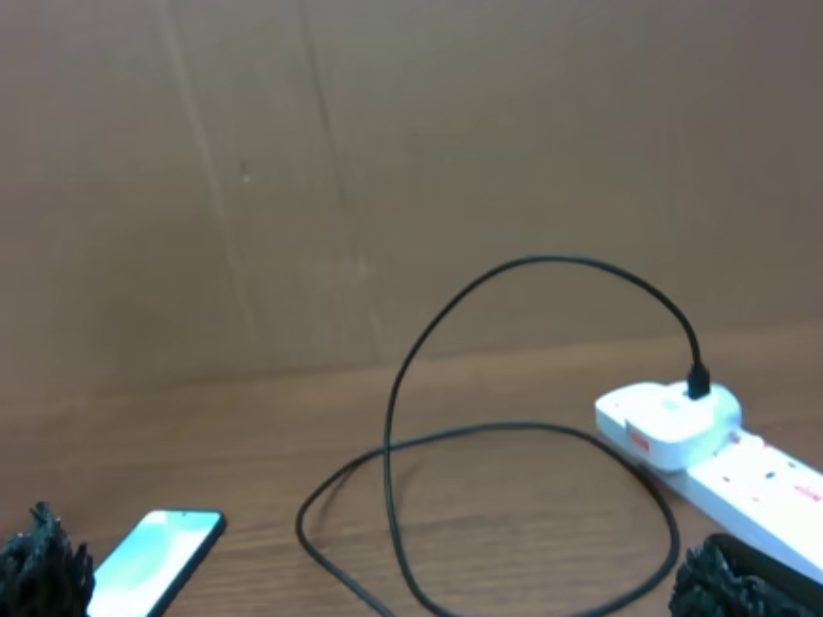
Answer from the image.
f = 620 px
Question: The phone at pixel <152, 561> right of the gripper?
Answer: no

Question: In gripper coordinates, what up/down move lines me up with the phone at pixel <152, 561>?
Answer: Move 256 mm down.

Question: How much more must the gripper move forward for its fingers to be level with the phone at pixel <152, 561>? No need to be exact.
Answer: 258 mm from the fingertips.

